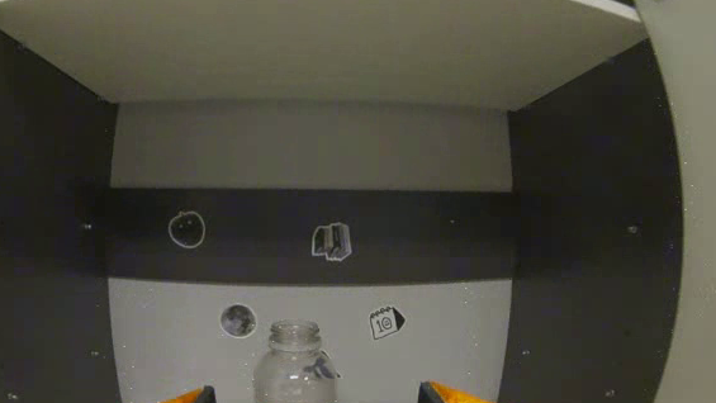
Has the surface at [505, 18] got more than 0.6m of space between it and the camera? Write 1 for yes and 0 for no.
0
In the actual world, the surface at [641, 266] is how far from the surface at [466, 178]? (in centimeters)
Around 28.6cm.
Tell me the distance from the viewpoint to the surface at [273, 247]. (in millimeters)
Around 460mm.
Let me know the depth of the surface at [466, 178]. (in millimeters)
Around 512mm.
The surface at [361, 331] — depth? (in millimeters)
Around 479mm.
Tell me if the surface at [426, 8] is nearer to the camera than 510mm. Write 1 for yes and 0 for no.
1
